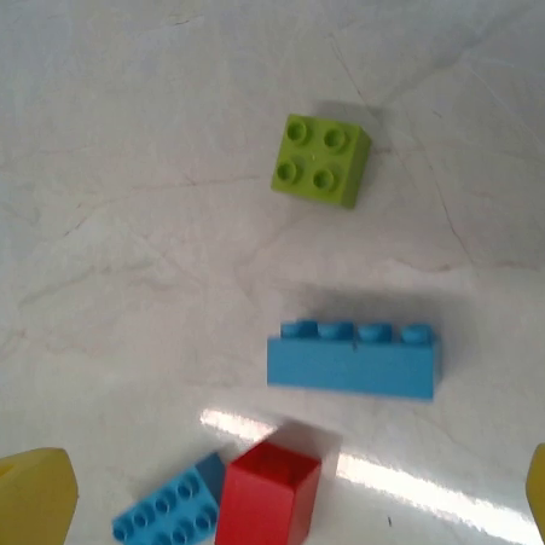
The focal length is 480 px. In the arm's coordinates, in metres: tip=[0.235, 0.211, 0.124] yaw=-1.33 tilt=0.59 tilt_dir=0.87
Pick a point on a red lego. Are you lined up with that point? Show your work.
Red lego: at (271, 482)
Spot straight below the gripper: (384, 390)
Gap right in the image ≈ -0.047 m
Gap up in the image ≈ -0.040 m
Image right, in the arm's axes = (cos(yaw), sin(yaw)) = (cos(-1.33), sin(-1.33)) = (0.238, -0.971)
Image up, in the arm's axes = (-sin(yaw), cos(yaw)) = (0.971, 0.238)
Move = gap right * image right + gap up * image up = -0.047 * (0.238, -0.971) + (-0.040) * (0.971, 0.238) = (-0.050, 0.036) m
Target = tip + move = (0.235, 0.211) + (-0.050, 0.036) = (0.185, 0.247) m
Length of the move = sqrt((-0.050)^2 + 0.036^2) = 0.062 m
Lined up (within 0.02 m)? 0.062 >= 0.02, so no
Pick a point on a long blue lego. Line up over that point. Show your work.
Long blue lego: at (174, 519)
Spot straight below the gripper: (384, 390)
Gap right in the image ≈ -0.104 m
Gap up in the image ≈ -0.070 m
Image right, in the arm's axes = (cos(yaw), sin(yaw)) = (cos(-1.33), sin(-1.33)) = (0.238, -0.971)
Image up, in the arm's axes = (-sin(yaw), cos(yaw)) = (0.971, 0.238)
Move = gap right * image right + gap up * image up = -0.104 * (0.238, -0.971) + (-0.070) * (0.971, 0.238) = (-0.093, 0.084) m
Target = tip + move = (0.235, 0.211) + (-0.093, 0.084) = (0.142, 0.295) m
Length of the move = sqrt((-0.093)^2 + 0.084^2) = 0.125 m
Already lined up (within 0.02 m)? 0.125 >= 0.02, so no
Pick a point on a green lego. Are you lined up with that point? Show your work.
Green lego: at (323, 154)
Spot straight below the gripper: (384, 390)
Gap right in the image ≈ -0.025 m
Gap up in the image ≈ 0.091 m
Image right, in the arm's axes = (cos(yaw), sin(yaw)) = (cos(-1.33), sin(-1.33)) = (0.238, -0.971)
Image up, in the arm's axes = (-sin(yaw), cos(yaw)) = (0.971, 0.238)
Move = gap right * image right + gap up * image up = -0.025 * (0.238, -0.971) + 0.091 * (0.971, 0.238) = (0.082, 0.046) m
Target = tip + move = (0.235, 0.211) + (0.082, 0.046) = (0.317, 0.257) m
Length of the move = sqrt(0.082^2 + 0.046^2) = 0.094 m
Lined up (within 0.02 m)? 0.094 >= 0.02, so no
